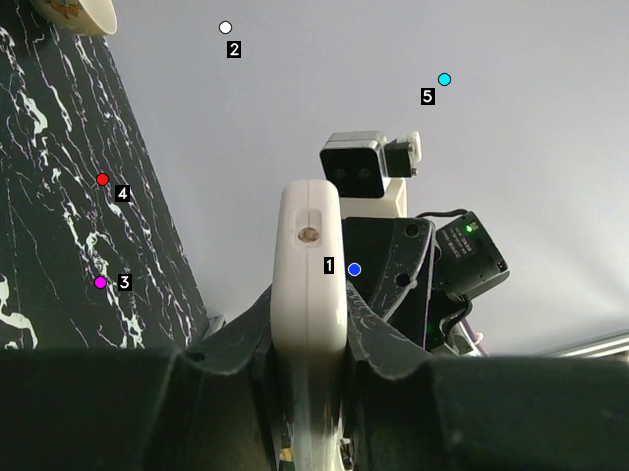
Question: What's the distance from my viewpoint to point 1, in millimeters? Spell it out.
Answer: Two hundred forty-seven millimetres

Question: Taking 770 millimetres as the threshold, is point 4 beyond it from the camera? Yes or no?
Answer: No

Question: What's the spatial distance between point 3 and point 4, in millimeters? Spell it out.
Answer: One hundred forty-five millimetres

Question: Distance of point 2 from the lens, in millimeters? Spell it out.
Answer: Six hundred seventy-four millimetres

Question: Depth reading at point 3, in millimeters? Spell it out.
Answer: Four hundred twenty millimetres

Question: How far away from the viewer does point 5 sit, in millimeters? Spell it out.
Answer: Seven hundred six millimetres

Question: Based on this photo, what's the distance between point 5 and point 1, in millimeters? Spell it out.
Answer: Five hundred ninety-six millimetres

